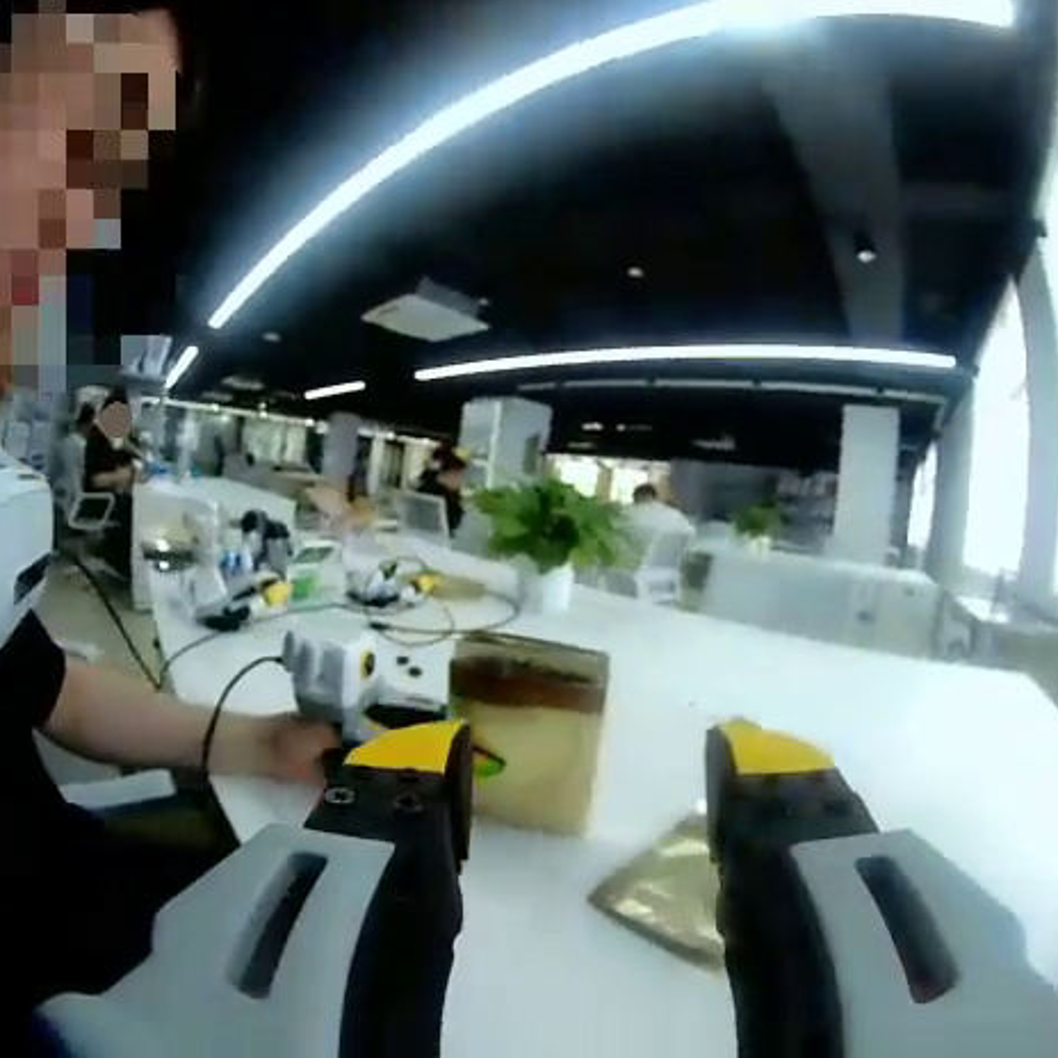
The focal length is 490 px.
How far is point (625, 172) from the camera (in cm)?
227.9
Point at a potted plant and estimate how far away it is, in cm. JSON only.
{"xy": [550, 527], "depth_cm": 108.8}
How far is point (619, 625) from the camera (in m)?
1.114
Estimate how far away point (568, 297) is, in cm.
395.4
